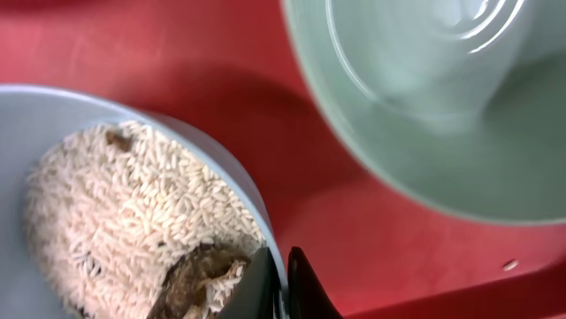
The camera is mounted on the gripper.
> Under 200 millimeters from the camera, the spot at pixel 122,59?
Yes
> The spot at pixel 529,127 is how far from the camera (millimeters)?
93 millimeters
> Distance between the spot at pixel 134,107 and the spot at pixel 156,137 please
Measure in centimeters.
1.4 centimeters
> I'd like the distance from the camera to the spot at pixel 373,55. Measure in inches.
3.9 inches
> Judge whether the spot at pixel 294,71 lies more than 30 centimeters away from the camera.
No
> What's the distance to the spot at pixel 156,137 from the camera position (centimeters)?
10.6 centimeters
